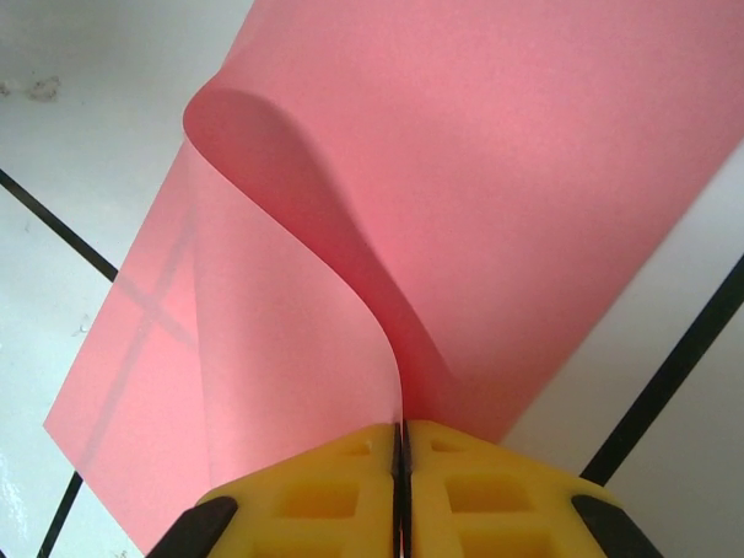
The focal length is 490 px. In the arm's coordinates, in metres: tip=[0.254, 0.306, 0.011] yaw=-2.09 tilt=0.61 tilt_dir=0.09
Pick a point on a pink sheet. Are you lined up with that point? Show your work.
Pink sheet: at (432, 165)
Going straight down, the gripper lands at: (406, 444)
Gap right in the picture ≈ 0.007 m
Gap up in the picture ≈ 0.054 m
Picture right, in the arm's axes = (cos(yaw), sin(yaw)) = (cos(-2.09), sin(-2.09)) = (-0.496, -0.868)
Picture up, in the arm's axes = (-sin(yaw), cos(yaw)) = (0.868, -0.496)
Move = gap right · picture right + gap up · picture up = 0.007 · (-0.496, -0.868) + 0.054 · (0.868, -0.496) = (0.043, -0.033) m
Goal = tip + move = (0.254, 0.306) + (0.043, -0.033) = (0.297, 0.273) m
Distance to move = √(0.043² + (-0.033)²) = 0.054 m
Lined up (within 0.02 m)? 0.054 ≥ 0.02, so no
